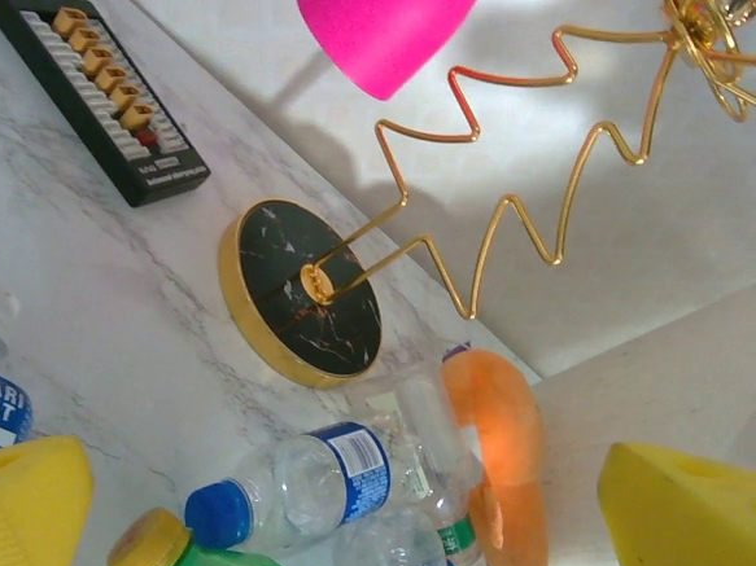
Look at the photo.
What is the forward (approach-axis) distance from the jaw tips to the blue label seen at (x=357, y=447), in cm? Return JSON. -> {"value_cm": 14.4}
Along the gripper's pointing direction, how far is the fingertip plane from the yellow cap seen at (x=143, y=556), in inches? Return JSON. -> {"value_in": 2.0}
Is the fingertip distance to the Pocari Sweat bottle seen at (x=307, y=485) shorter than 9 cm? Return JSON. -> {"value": false}
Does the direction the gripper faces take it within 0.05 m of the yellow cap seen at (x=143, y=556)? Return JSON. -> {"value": false}
